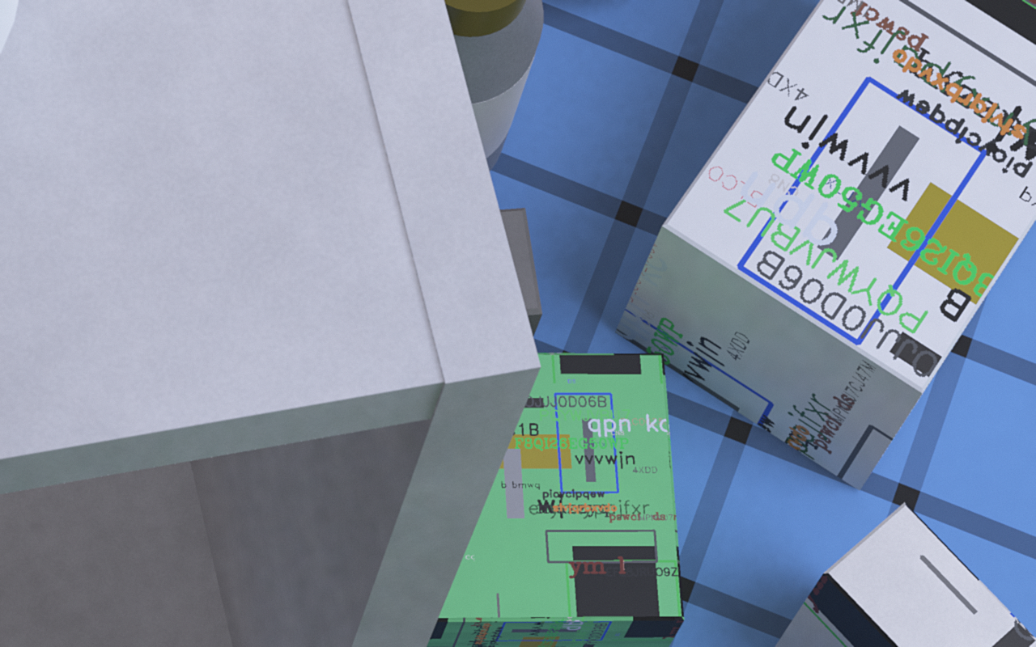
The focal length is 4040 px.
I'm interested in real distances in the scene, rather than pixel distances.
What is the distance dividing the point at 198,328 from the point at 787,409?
0.351 metres

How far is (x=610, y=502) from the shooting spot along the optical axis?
0.980 metres

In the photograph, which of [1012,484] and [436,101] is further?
[1012,484]

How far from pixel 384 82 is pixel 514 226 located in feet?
0.997

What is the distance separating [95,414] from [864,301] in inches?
13.20

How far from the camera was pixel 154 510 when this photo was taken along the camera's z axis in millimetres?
974

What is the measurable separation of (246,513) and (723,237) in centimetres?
14.0

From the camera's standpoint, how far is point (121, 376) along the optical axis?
2.210ft

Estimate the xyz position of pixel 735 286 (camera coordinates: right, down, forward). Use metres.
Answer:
(0.052, -0.009, 0.972)

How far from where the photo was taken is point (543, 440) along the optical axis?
0.983m

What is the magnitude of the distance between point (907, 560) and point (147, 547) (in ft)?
0.596

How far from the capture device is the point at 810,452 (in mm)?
1020

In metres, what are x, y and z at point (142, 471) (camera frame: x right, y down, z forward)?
(-0.091, 0.036, 0.977)

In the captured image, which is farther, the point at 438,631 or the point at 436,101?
the point at 438,631

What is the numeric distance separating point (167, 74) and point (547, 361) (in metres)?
0.307

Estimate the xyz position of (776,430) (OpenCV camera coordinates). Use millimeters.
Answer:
(65, 27, 1021)

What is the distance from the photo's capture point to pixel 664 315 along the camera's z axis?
1.005 m

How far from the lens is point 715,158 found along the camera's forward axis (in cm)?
97.7

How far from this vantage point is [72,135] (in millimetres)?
690

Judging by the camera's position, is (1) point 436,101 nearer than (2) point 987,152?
Yes

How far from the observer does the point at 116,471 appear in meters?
0.683
